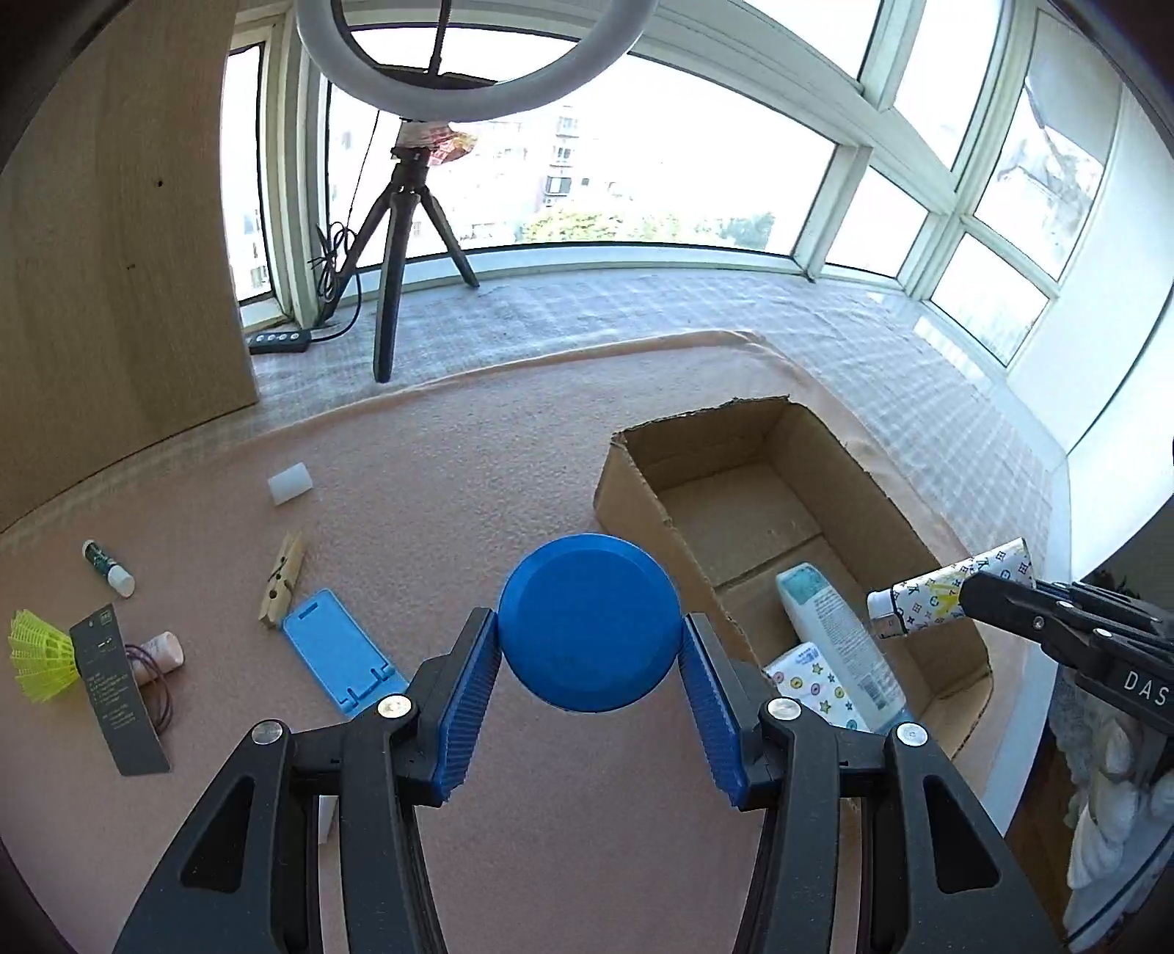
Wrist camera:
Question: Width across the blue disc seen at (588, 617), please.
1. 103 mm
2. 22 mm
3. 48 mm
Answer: 3

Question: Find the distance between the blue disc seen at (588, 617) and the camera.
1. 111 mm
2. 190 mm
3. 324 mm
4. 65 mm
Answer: 1

